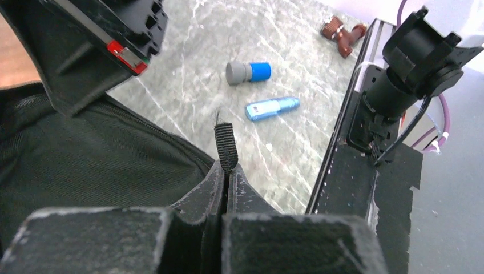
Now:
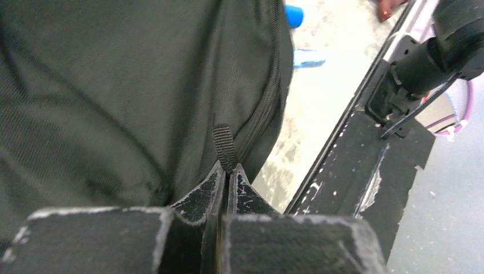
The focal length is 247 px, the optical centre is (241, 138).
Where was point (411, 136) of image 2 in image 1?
[398, 158]
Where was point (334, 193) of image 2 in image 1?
hidden
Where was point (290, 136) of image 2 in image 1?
[279, 184]
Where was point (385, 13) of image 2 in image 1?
[346, 50]
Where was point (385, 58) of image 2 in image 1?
[356, 89]
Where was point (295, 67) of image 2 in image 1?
[272, 116]
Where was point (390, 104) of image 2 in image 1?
[370, 132]
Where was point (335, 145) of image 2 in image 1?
[325, 184]
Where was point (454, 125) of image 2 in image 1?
[437, 139]
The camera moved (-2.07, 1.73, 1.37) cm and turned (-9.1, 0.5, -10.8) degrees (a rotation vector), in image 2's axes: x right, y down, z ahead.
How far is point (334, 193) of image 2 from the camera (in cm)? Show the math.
Same point in image 1: hidden, so can't triangulate
Depth by eye ~ 28.5 cm
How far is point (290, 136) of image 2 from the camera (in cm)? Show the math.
Same point in image 1: (279, 184)
Lens distortion: small
Corrected for the turn = (279, 184) rotated by (9.1, -0.5, 10.8) degrees = (271, 150)
Disparity in x = 271 - 290 = -19 px
Pixels from centre = 271 - 241 = 30 px
Depth = (focal length * move right - pixels from centre * move ahead) / disparity = (247 * (-2.07) - 30 * 1.37) / (-19) = (-511.29 - 41.1) / (-19) = -552.39 / (-19) = 29.1 cm
